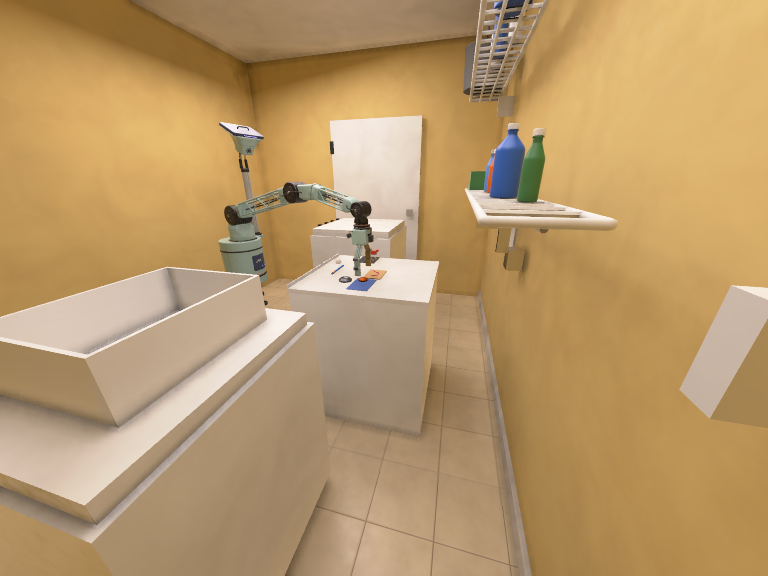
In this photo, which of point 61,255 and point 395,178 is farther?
point 395,178

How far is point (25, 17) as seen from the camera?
161.6cm

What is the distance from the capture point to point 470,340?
101.79 inches

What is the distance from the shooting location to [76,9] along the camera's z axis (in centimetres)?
181.9

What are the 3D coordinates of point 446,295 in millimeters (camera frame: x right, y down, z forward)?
(819, 98, 3585)

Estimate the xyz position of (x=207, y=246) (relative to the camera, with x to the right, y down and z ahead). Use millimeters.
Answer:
(-1902, -447, 2947)

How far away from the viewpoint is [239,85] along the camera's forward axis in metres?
3.168

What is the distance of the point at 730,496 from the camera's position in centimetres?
35.6

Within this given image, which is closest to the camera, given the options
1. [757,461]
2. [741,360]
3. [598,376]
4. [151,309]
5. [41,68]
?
[741,360]

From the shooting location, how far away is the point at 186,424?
0.587m

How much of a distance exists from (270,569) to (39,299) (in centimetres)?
221.8

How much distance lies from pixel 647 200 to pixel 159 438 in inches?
43.06

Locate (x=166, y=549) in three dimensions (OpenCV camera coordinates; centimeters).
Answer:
(-43.4, 52.2, 54.6)

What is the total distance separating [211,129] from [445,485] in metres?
3.709

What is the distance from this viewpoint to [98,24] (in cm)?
193.3

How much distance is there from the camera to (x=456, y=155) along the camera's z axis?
3032 millimetres

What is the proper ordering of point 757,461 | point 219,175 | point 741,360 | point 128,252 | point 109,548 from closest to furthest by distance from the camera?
point 741,360 → point 757,461 → point 109,548 → point 128,252 → point 219,175

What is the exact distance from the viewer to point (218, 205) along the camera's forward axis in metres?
3.036

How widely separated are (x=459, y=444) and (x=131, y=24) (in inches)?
150.79

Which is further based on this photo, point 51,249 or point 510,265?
point 51,249

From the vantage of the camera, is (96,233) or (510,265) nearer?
(510,265)

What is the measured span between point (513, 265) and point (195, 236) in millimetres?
2971

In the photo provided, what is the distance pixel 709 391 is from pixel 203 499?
2.936 feet
